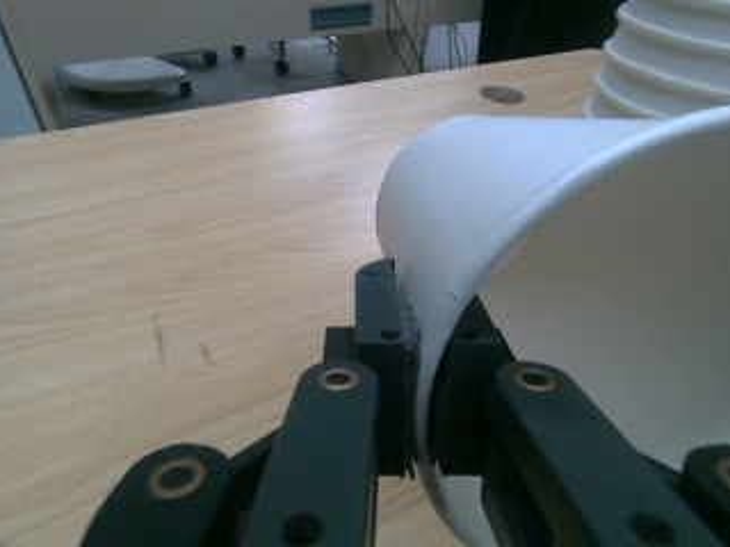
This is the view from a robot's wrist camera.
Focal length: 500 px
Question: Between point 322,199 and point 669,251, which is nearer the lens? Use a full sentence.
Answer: Out of point 669,251 and point 322,199, closest to the camera is point 669,251.

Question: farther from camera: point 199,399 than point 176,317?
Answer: nope

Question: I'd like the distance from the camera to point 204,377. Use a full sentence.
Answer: Seen from the camera, point 204,377 lies at a depth of 25 cm.

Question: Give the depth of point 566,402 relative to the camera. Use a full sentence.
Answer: In this image, the depth of point 566,402 is roughly 7 cm.

